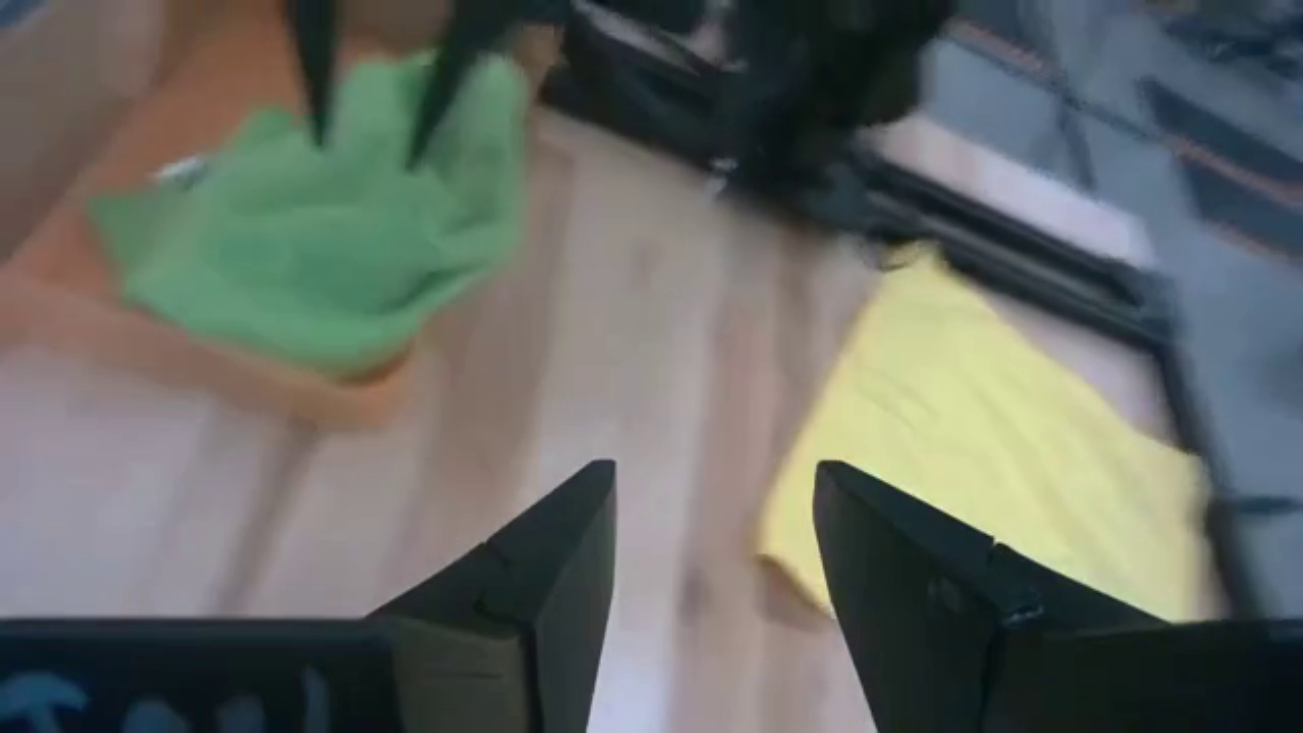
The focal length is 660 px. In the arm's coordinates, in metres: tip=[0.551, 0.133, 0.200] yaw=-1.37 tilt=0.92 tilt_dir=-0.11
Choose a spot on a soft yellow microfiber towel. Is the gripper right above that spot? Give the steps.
Soft yellow microfiber towel: at (957, 414)
Spot straight below the gripper: (493, 632)
Error right in the picture ≈ 0.291 m
Error up in the picture ≈ 0.152 m
Picture right, in the arm's axes = (cos(yaw), sin(yaw)) = (cos(-1.37), sin(-1.37)) = (0.199, -0.980)
Picture up, in the arm's axes = (-sin(yaw), cos(yaw)) = (0.980, 0.199)
Move = error right × picture right + error up × picture up = 0.291 × (0.199, -0.980) + 0.152 × (0.980, 0.199) = (0.207, -0.255) m
Target = tip + move = (0.551, 0.133) + (0.207, -0.255) = (0.758, -0.122) m
Distance to move = √(0.207² + (-0.255)²) = 0.328 m
Lined up (within 0.02 m)? 0.328 ≥ 0.02, so no
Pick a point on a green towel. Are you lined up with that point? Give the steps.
Green towel: at (296, 257)
Spot straight below the gripper: (493, 632)
Error right in the picture ≈ -0.102 m
Error up in the picture ≈ 0.120 m
Picture right, in the arm's axes = (cos(yaw), sin(yaw)) = (cos(-1.37), sin(-1.37)) = (0.199, -0.980)
Picture up, in the arm's axes = (-sin(yaw), cos(yaw)) = (0.980, 0.199)
Move = error right × picture right + error up × picture up = -0.102 × (0.199, -0.980) + 0.120 × (0.980, 0.199) = (0.097, 0.124) m
Target = tip + move = (0.551, 0.133) + (0.097, 0.124) = (0.648, 0.257) m
Distance to move = √(0.097² + 0.124²) = 0.157 m
Lined up (within 0.02 m)? 0.157 ≥ 0.02, so no
